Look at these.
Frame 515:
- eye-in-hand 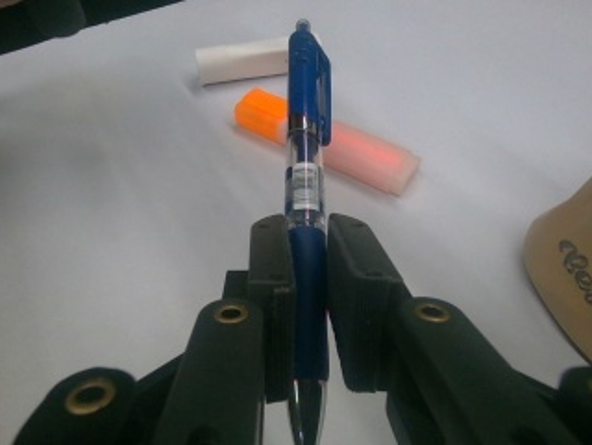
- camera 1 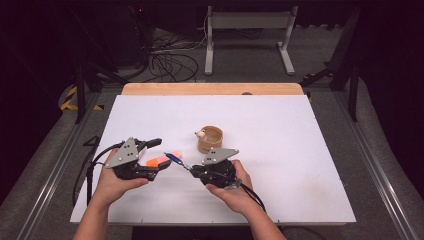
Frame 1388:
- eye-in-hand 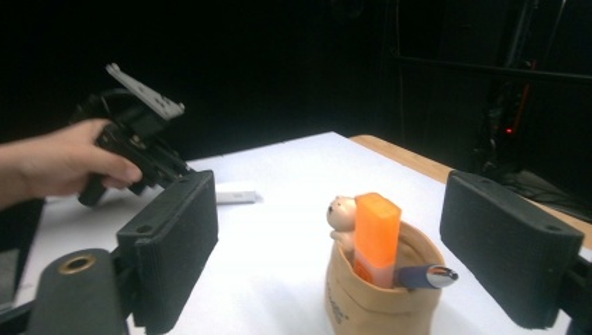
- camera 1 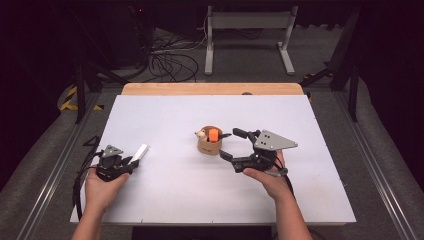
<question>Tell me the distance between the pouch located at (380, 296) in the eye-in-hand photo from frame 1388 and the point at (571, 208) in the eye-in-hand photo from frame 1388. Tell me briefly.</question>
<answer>Around 196.8 cm, point to point.</answer>
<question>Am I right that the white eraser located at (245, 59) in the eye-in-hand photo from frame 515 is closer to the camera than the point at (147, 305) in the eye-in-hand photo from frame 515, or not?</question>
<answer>no</answer>
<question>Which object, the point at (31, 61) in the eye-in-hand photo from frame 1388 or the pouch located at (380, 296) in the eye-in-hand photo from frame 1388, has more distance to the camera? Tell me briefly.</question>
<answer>The point at (31, 61) in the eye-in-hand photo from frame 1388 is further.</answer>
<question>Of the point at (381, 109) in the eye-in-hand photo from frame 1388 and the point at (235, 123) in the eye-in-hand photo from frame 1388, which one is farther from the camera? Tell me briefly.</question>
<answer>The point at (381, 109) in the eye-in-hand photo from frame 1388, it's more distant.</answer>
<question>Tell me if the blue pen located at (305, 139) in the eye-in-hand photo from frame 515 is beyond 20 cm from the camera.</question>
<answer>no</answer>
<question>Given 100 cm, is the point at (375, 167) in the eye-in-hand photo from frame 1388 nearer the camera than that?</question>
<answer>yes</answer>
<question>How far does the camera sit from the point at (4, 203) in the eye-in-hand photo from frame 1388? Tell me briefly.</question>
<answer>It's roughly 32.1 cm from the lens.</answer>
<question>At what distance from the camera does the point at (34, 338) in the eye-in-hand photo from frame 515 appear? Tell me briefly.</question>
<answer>Around 17.1 cm.</answer>
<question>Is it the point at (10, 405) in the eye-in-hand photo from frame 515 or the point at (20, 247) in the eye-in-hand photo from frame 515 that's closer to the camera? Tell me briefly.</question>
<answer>The point at (10, 405) in the eye-in-hand photo from frame 515 is closer to the camera.</answer>
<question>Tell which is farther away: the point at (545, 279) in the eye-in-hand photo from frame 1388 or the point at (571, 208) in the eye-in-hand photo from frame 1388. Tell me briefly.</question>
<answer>The point at (571, 208) in the eye-in-hand photo from frame 1388 is deeper.</answer>
